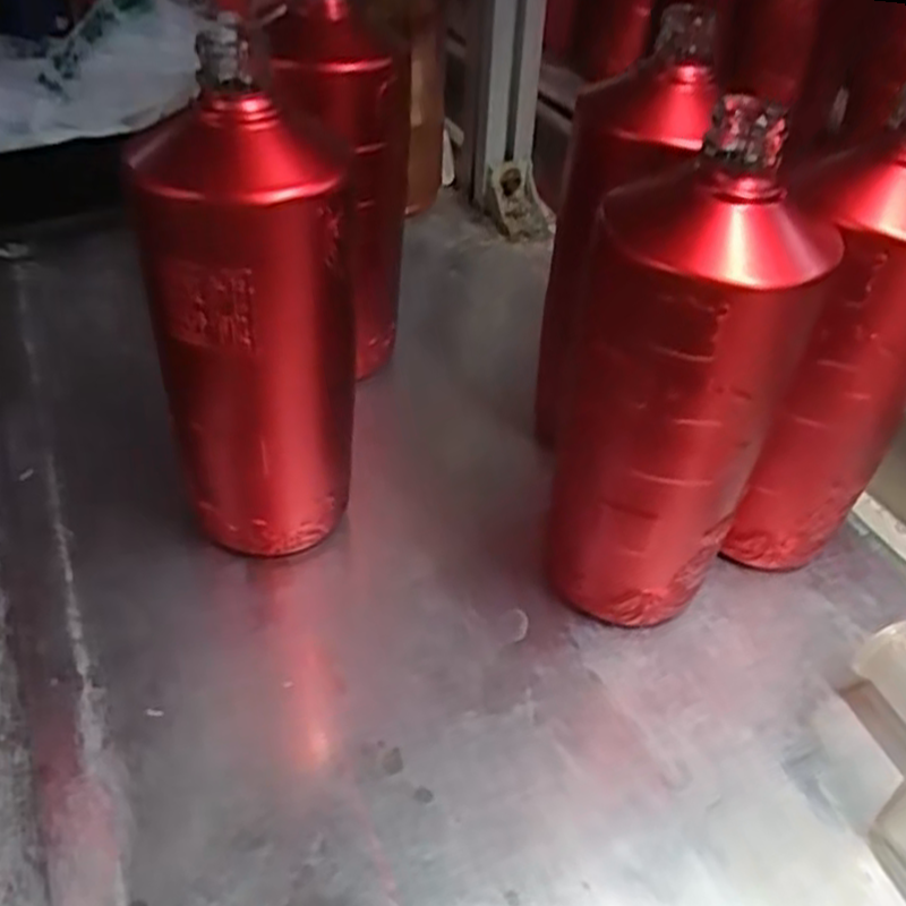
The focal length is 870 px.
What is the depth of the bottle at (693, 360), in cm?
34.8
